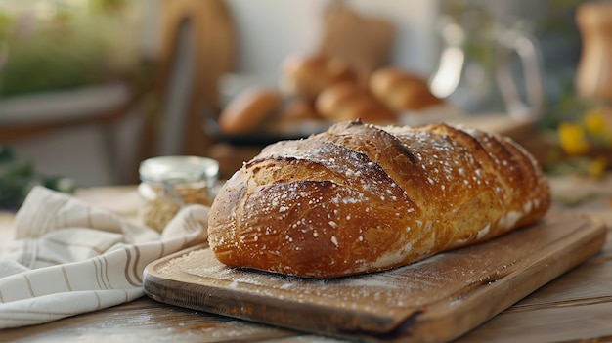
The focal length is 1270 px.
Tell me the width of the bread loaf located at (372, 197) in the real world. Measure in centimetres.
Approximately 11.9 centimetres.
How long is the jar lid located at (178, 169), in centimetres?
close to 7.6 centimetres
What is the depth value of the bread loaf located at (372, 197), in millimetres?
About 998 millimetres from the camera.
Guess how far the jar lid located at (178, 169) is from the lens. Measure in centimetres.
Looks like 120.9 centimetres.
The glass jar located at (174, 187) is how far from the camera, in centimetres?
Roughly 120.4 centimetres.
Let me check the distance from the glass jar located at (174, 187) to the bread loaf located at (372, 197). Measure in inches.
Roughly 10.7 inches.
